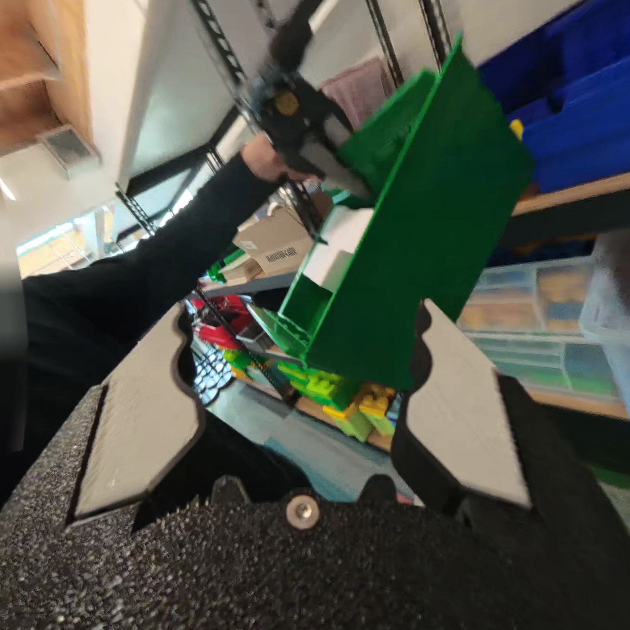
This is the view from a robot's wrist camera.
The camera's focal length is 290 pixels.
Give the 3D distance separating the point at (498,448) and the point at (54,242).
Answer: That's roughly 518.7 cm.
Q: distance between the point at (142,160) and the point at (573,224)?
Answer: Just about 157.7 cm.
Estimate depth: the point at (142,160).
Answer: Around 133.4 cm.
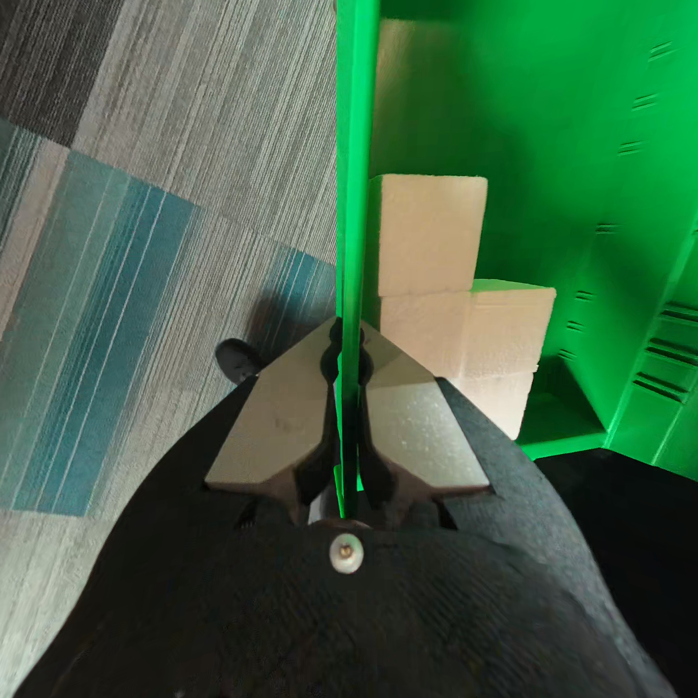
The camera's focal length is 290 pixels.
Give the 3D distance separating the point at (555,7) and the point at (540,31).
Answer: That's roughly 1.1 cm.
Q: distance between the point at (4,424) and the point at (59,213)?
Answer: Just about 54.5 cm.
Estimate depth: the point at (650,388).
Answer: Around 18.3 cm.
